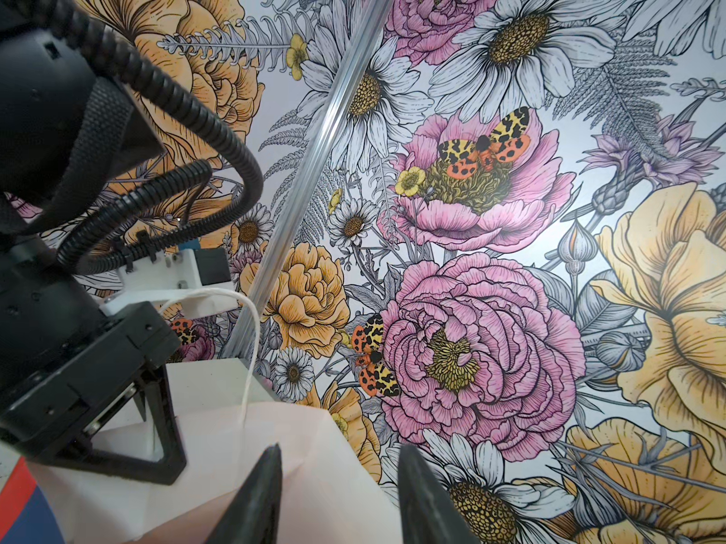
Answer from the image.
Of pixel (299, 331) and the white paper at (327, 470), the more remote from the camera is pixel (299, 331).
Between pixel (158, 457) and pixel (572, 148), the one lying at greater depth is pixel (572, 148).
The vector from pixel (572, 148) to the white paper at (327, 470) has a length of fifty-six centimetres.
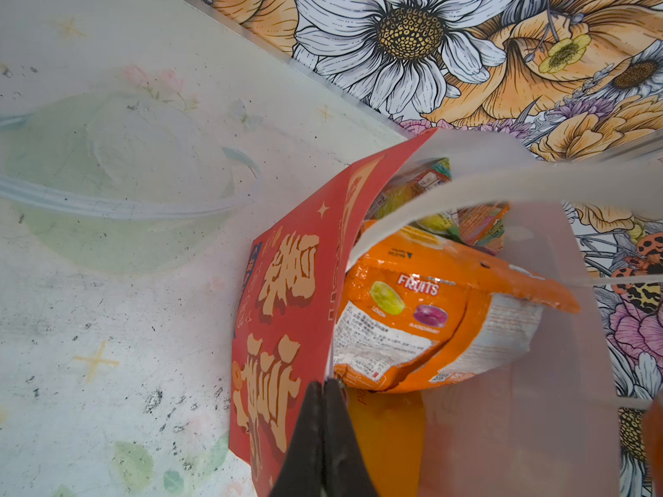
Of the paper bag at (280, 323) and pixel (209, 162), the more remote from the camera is pixel (209, 162).
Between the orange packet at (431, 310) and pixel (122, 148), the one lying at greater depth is pixel (122, 148).
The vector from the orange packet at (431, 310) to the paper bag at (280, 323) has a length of eight centimetres.
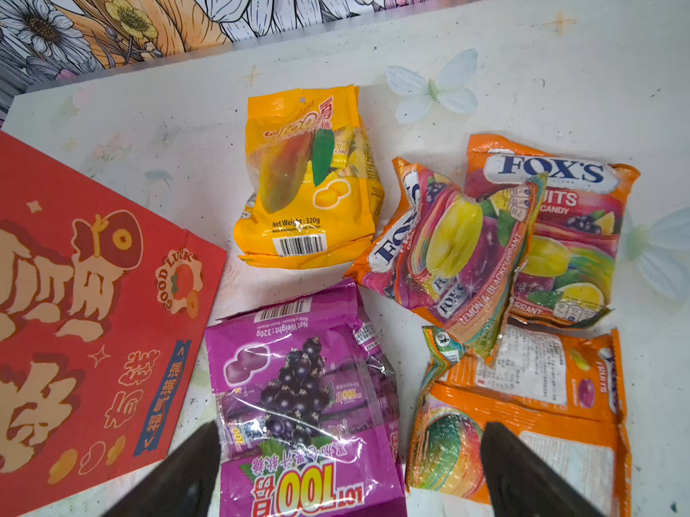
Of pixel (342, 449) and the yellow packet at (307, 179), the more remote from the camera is the yellow packet at (307, 179).
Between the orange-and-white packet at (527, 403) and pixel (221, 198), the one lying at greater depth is pixel (221, 198).
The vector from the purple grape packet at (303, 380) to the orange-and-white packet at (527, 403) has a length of sixteen centimetres.
